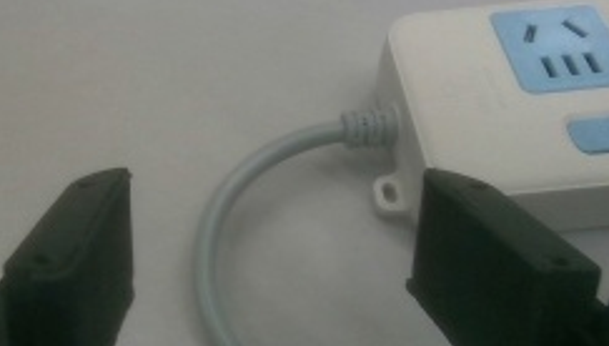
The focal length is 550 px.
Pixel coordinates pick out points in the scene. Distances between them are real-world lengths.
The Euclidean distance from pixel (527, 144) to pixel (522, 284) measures 9.0 cm.
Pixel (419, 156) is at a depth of 15.8 cm.
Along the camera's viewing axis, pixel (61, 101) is 19.7 cm out.
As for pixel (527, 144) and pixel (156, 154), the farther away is pixel (156, 154).
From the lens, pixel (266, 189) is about 18.1 cm away.
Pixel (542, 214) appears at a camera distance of 16.3 cm.
